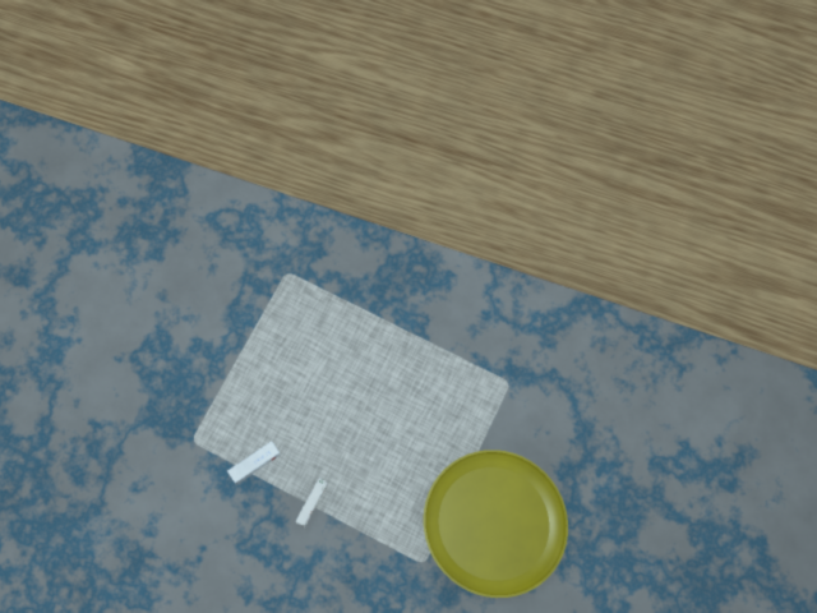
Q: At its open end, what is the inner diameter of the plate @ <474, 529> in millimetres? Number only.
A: 150
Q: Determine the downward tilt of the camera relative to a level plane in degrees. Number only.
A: 72
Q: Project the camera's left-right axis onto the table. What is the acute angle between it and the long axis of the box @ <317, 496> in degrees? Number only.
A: 63
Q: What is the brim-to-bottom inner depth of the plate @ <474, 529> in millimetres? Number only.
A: 10
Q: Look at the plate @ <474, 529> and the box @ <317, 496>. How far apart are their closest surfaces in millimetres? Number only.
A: 106
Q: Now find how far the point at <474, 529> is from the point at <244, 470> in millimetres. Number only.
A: 255
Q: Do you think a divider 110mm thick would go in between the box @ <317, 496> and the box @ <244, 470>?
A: No
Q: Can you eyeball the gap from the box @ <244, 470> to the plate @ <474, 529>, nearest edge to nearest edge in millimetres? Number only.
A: 165
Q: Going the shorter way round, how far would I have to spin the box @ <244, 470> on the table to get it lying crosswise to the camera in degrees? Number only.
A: 36
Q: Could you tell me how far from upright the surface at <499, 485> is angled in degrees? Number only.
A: 90
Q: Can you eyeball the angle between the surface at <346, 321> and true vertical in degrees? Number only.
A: 90
